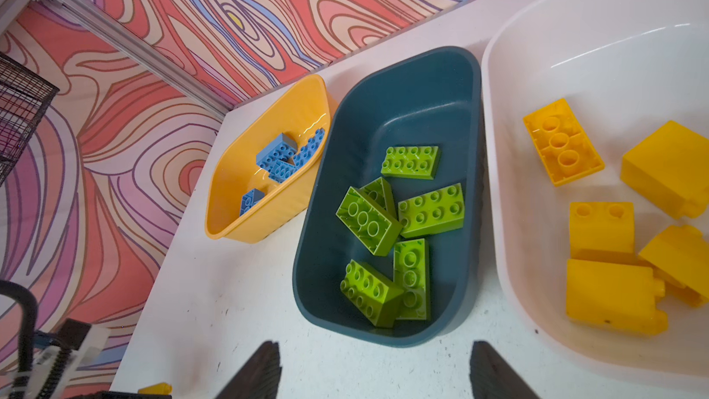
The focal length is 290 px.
What forward distance along the approach axis separates the fingertips from the yellow lego at column 681, row 170? Answer in a sentence. Moving straight along its axis, the tool tip reaches the level of the yellow lego at column 681, row 170 after 8.9 centimeters.
Where does the white container at column 669, row 37 lie vertically with respect to the gripper's line of approach, according to the wrist camera? Answer in a sentence. In the end effector's frame, the white container at column 669, row 37's up/down displacement from the approach line is 8.7 centimeters up.
Should you shift left or right to be lined up with the yellow brick at column 612, row 294? Answer in a sentence. In this image, the yellow brick at column 612, row 294 sits on the gripper's right.
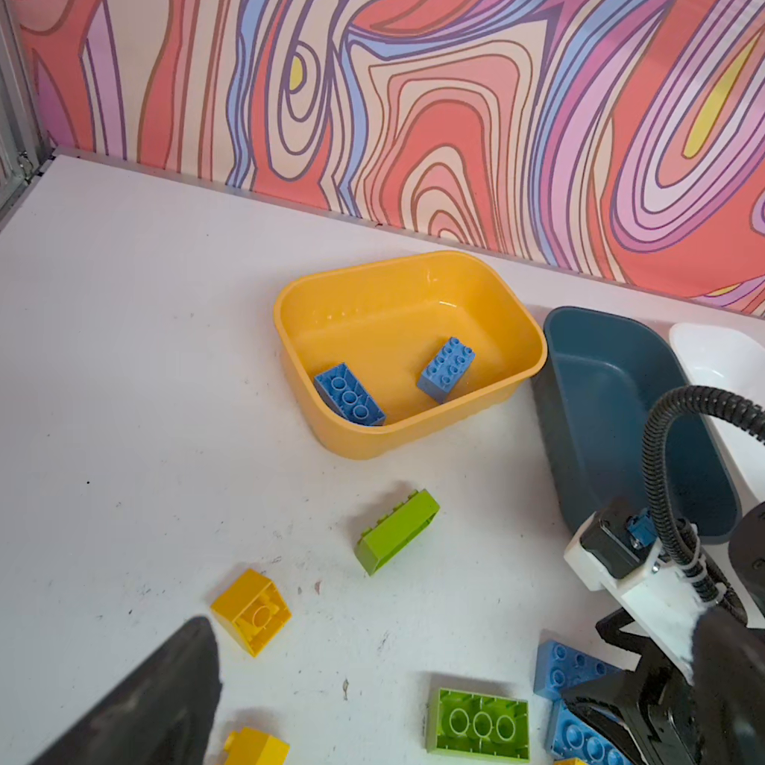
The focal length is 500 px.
What forward distance along the approach axis separates the fingertips from the blue lego at column 452, row 359? Answer in a sentence. Moving straight along its axis, the tool tip reaches the level of the blue lego at column 452, row 359 after 39.0 centimeters.
Where does the green brick at column 477, row 726 lie vertically with respect to the gripper's line of approach, according to the wrist camera? Answer in a sentence. In the end effector's frame, the green brick at column 477, row 726's up/down displacement from the approach line is 26.0 centimeters down.
Should you shift left or right to be lined up with the green brick at column 477, row 726? Answer in a sentence. In this image, the green brick at column 477, row 726 sits on the gripper's right.
